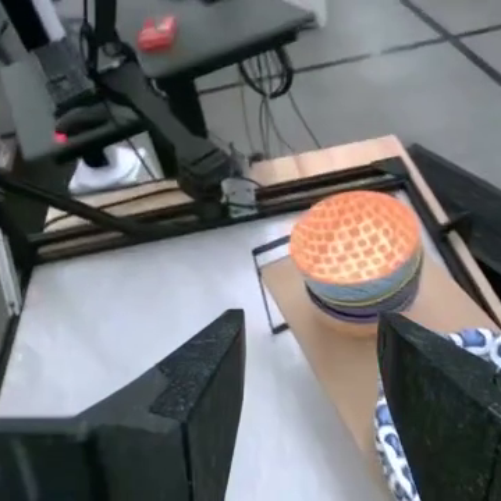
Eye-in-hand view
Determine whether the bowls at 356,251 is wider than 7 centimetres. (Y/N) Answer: Y
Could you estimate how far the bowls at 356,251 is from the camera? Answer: It's 41.1 centimetres away.
